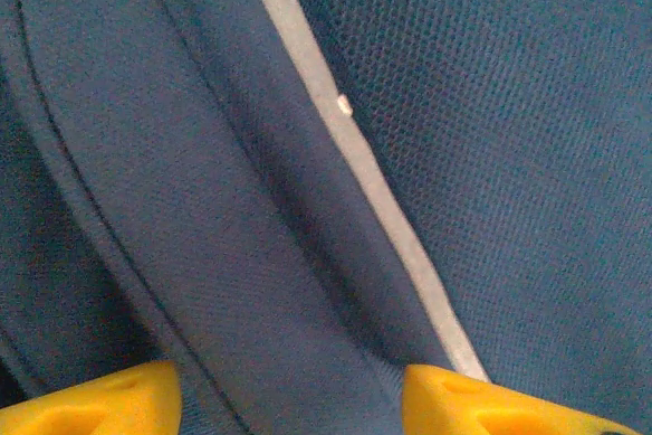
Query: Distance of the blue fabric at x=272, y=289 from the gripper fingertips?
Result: The blue fabric at x=272, y=289 is 21 millimeters away.
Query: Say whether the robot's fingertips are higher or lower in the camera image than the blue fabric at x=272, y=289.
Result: The robot's fingertips are lower in the camera image.
